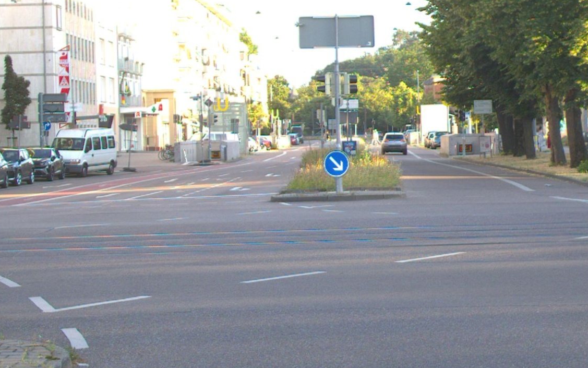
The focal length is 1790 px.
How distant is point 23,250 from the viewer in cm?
2492

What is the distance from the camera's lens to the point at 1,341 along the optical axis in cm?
1316

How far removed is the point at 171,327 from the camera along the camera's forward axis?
582 inches

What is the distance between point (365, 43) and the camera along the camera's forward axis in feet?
155

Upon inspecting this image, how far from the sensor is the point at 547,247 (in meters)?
22.7

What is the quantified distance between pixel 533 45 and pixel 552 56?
1420 centimetres

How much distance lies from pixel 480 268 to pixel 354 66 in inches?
1083

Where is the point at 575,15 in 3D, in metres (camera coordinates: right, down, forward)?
(9.56, -5.66, 60.32)

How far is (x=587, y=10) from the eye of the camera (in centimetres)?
5942

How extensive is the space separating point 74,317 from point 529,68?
201 feet

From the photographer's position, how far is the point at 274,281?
1878 centimetres

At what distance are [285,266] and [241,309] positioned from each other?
4.60 meters

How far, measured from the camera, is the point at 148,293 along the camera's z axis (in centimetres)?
1786

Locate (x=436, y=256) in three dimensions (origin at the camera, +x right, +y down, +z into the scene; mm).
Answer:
(1744, 883, 21812)

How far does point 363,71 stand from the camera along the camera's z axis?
47.3 m

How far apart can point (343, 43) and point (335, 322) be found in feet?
107

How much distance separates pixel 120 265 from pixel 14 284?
6.70 feet

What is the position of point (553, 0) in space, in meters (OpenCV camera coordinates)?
(8.87, -6.23, 60.65)
